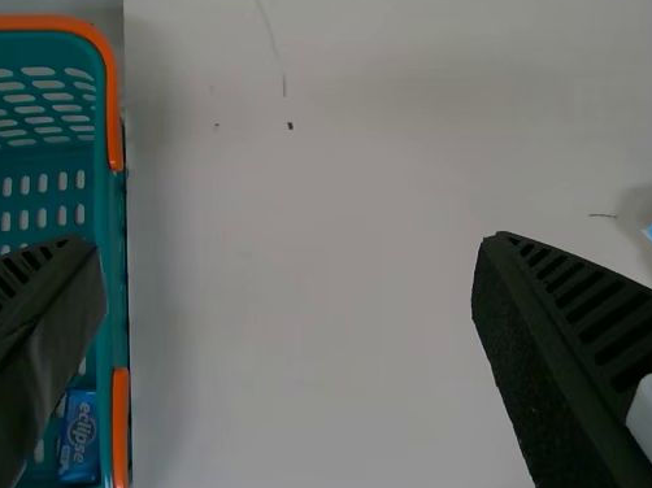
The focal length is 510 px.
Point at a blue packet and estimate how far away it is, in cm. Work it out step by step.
Location: (78, 438)
Edge pixels: (78, 390), (78, 482)
Size in the image = 482 − 390 = 92 px
Actual size ≈ 7.6 cm
Distance = focal length × actual size / size in the image = 510 × 7.6 / 92 = 42.1 cm
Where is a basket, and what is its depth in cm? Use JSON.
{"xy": [17, 135], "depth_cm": 49.0}
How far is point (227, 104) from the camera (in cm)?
40.5
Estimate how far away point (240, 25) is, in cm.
42.4
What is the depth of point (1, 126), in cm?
47.3
